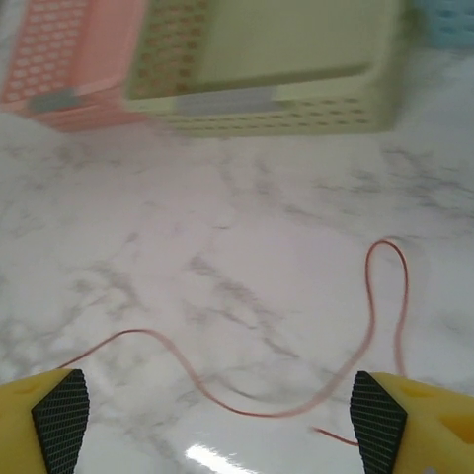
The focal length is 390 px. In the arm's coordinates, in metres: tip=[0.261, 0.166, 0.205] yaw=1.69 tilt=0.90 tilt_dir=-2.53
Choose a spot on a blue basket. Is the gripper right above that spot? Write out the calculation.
Blue basket: pixel (459, 24)
Going straight down, the gripper lands at: (372, 373)
Gap right in the picture ≈ 0.084 m
Gap up in the picture ≈ 0.210 m
Picture right, in the arm's axes = (cos(yaw), sin(yaw)) = (cos(1.69), sin(1.69)) = (-0.119, 0.993)
Picture up, in the arm's axes = (-sin(yaw), cos(yaw)) = (-0.993, -0.119)
Move = gap right × picture right + gap up × picture up = 0.084 × (-0.119, 0.993) + 0.210 × (-0.993, -0.119) = (-0.219, 0.058) m
New position = tip + move = (0.261, 0.166) + (-0.219, 0.058) = (0.042, 0.224) m
Length of the move = √((-0.219)² + 0.058²) = 0.227 m
Lined up (within 0.02 m)? 0.227 ≥ 0.02, so no
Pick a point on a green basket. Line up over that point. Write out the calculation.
Green basket: pixel (222, 68)
Going straight down, the gripper lands at: (372, 373)
Gap right in the picture ≈ -0.106 m
Gap up in the picture ≈ 0.280 m
Picture right, in the arm's axes = (cos(yaw), sin(yaw)) = (cos(1.69), sin(1.69)) = (-0.119, 0.993)
Picture up, in the arm's axes = (-sin(yaw), cos(yaw)) = (-0.993, -0.119)
Move = gap right × picture right + gap up × picture up = -0.106 × (-0.119, 0.993) + 0.280 × (-0.993, -0.119) = (-0.265, -0.139) m
New position = tip + move = (0.261, 0.166) + (-0.265, -0.139) = (-0.004, 0.027) m
Length of the move = √((-0.265)² + (-0.139)²) = 0.299 m
Lined up already (within 0.02 m)? 0.299 ≥ 0.02, so no
